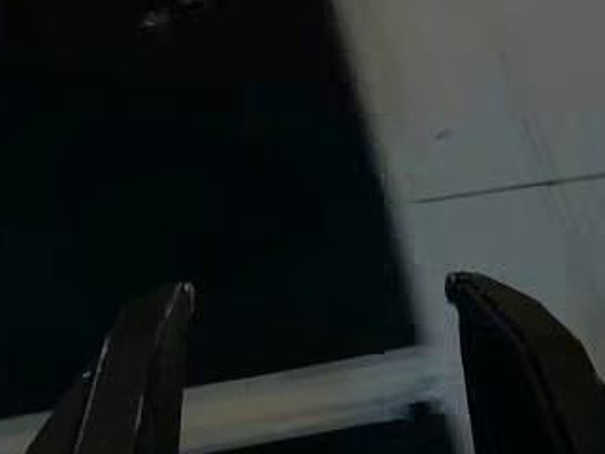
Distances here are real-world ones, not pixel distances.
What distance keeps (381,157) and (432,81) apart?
13.1cm

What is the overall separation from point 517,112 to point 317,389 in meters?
0.415

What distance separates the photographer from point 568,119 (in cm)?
92.3

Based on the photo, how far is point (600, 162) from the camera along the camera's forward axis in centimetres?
89.7

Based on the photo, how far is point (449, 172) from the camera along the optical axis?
2.938ft

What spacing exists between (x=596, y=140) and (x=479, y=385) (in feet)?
2.877

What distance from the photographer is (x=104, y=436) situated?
2.97 inches

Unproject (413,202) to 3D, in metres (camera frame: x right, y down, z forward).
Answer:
(0.125, -0.028, 0.876)

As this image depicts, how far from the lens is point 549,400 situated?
0.265ft

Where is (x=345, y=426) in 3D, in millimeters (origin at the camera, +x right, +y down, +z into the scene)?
(41, 191, 753)

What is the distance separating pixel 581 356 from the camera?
0.091m

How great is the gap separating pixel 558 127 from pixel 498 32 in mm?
153

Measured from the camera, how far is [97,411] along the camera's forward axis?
7.8cm

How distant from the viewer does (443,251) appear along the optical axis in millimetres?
846

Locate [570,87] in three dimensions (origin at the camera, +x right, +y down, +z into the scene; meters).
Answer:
(0.322, -0.169, 0.940)

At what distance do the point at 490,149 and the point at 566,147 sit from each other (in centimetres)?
8.6

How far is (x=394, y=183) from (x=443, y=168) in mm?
62

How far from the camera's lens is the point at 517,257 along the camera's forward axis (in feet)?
2.772
